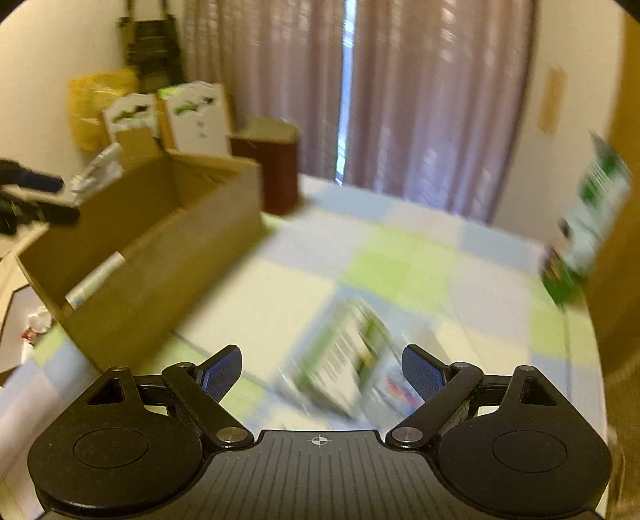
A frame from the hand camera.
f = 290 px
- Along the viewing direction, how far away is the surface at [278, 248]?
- approx. 461 mm
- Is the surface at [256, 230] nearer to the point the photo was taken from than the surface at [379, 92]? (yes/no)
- yes
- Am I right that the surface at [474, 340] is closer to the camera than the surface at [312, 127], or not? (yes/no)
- yes
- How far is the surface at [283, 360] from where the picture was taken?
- approx. 320 mm
